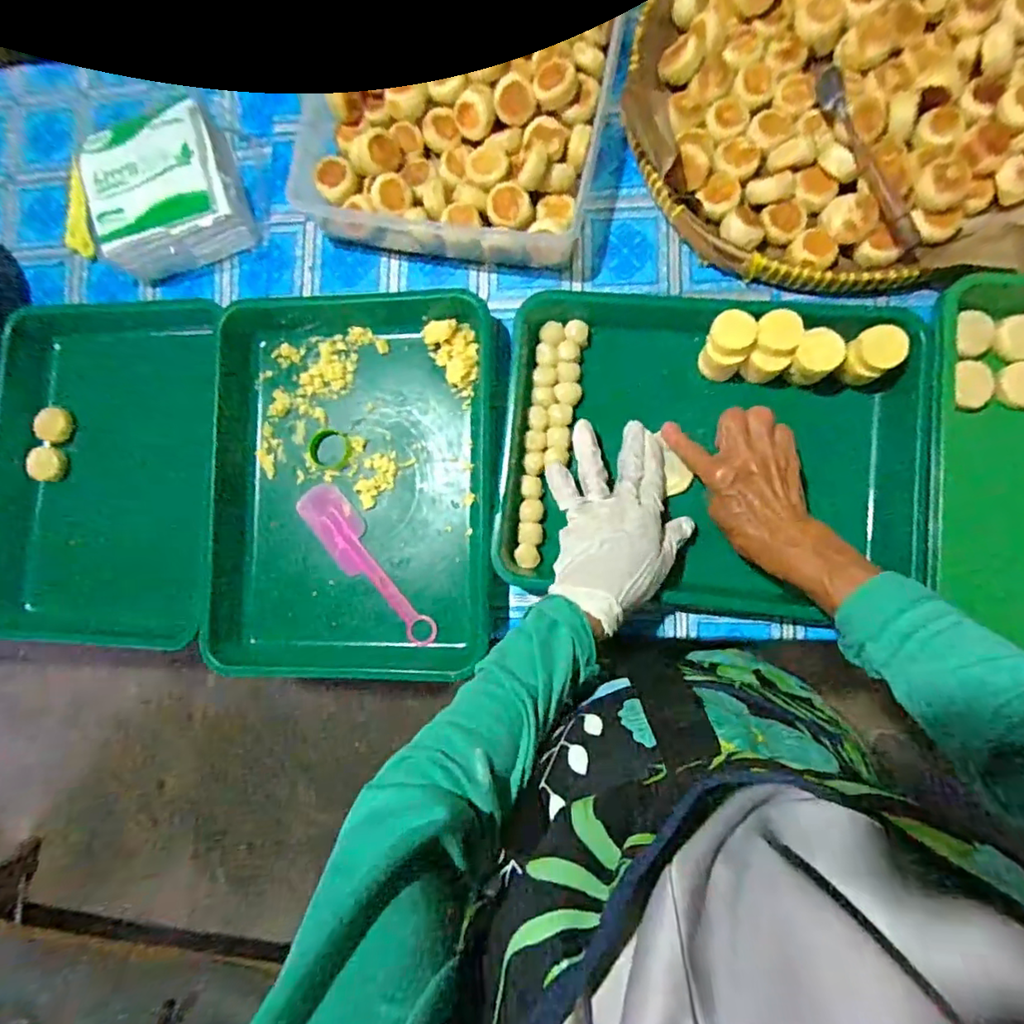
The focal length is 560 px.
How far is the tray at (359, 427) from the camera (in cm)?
54.8
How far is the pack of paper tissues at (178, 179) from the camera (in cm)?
60.3
